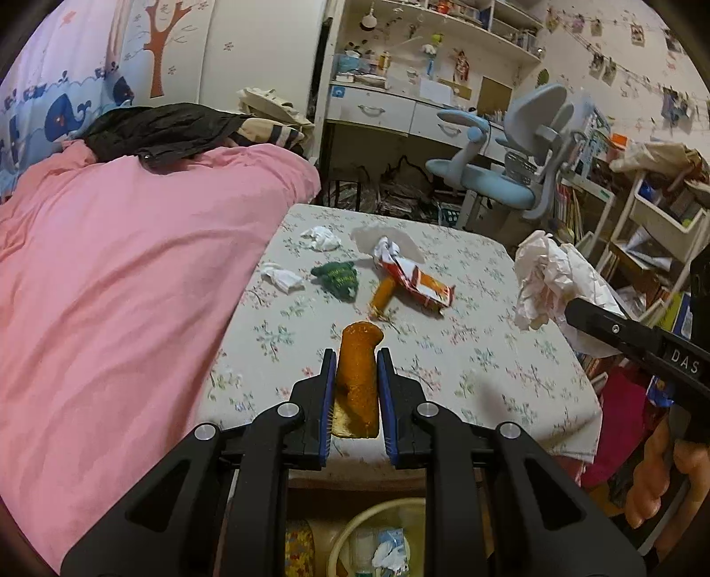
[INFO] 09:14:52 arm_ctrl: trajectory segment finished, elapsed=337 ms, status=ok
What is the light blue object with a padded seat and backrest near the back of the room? It is a light blue desk chair.
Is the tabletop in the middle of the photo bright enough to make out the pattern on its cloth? Yes, it is lit well enough for the floral pattern to be clear.
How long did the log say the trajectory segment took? The log gives an elapsed time of 337 ms.
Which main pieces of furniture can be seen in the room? Bed, table, desk, chair, shelves
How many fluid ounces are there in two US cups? Two US cups hold 16 US fluid ounces.
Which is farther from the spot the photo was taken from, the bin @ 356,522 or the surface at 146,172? The farther one is the surface at 146,172.
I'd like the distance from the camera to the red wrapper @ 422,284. Estimated at 364 mm.
